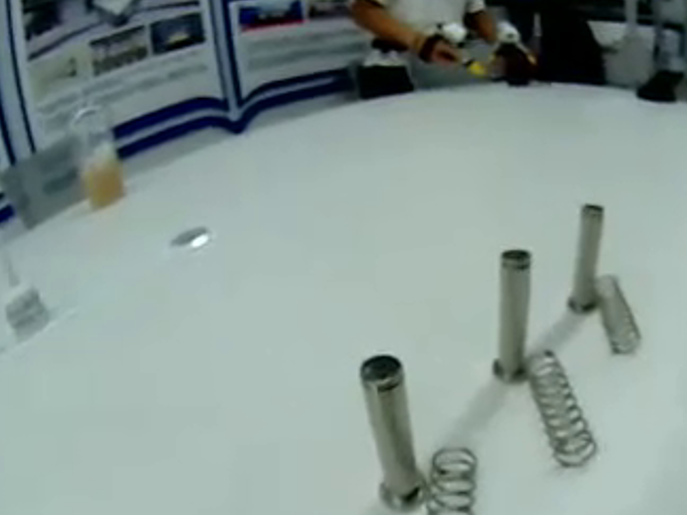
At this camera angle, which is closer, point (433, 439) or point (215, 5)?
point (433, 439)

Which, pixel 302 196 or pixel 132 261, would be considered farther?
pixel 302 196

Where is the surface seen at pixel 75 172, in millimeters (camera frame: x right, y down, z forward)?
(-995, -359, 1439)

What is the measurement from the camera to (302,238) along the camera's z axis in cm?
36.1

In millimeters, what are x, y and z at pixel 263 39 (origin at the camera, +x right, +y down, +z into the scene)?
(-455, -1161, 2164)

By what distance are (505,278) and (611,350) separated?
0.076 metres

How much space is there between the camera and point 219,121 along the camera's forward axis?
7.150 ft

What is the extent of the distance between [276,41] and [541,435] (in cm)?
244.4

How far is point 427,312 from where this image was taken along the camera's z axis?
9.26 inches

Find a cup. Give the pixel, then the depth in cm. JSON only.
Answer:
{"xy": [94, 164], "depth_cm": 66.8}

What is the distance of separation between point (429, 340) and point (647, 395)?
0.351 feet

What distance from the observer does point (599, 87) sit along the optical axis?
4.525 ft

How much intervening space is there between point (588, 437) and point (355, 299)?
154 millimetres

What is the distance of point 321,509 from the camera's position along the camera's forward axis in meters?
0.138

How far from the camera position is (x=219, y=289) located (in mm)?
307

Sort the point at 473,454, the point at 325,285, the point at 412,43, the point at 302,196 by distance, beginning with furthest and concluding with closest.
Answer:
the point at 412,43, the point at 302,196, the point at 325,285, the point at 473,454

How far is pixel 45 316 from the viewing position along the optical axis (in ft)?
1.074

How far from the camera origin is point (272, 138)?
2.875ft
